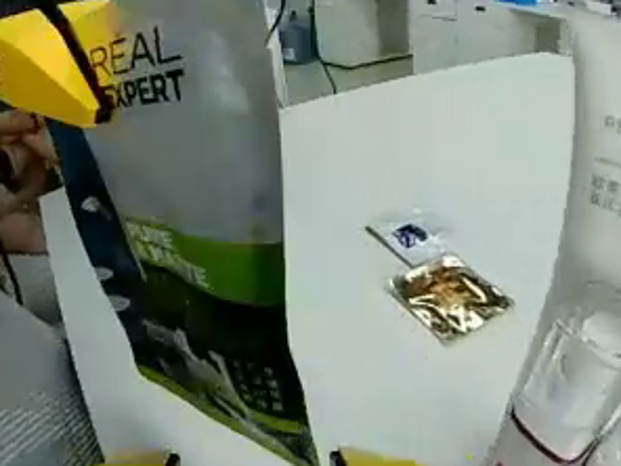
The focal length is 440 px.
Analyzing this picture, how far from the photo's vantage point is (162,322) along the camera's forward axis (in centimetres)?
14.5

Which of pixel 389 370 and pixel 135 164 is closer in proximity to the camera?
pixel 135 164

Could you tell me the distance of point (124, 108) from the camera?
0.349 feet

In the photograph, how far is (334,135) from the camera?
1.678 ft

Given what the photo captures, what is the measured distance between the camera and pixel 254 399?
128mm

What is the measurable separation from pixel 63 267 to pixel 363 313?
25.0 cm

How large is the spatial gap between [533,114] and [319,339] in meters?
0.49

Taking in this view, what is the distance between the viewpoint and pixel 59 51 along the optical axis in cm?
10.5

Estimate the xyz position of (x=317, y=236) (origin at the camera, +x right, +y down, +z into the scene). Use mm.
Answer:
(6, 2, 341)

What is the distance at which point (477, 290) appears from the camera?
277 mm

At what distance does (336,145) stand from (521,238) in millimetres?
235

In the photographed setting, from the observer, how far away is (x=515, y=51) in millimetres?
2300

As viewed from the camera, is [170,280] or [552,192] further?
[552,192]

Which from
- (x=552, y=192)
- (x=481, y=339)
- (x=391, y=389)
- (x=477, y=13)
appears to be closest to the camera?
(x=391, y=389)

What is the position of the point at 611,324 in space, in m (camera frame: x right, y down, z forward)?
(0.077, 0.021, 0.091)

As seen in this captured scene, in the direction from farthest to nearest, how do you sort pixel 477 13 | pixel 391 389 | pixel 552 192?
pixel 477 13 → pixel 552 192 → pixel 391 389

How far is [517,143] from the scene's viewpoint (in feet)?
1.55

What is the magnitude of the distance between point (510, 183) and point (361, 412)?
0.935ft

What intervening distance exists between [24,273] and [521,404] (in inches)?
29.59

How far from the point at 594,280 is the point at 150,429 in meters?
0.21

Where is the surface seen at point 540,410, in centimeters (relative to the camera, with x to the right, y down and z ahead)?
(6.5, 4.7, 10.3)

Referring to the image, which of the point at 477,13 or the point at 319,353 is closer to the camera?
the point at 319,353

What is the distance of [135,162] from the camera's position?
113 mm
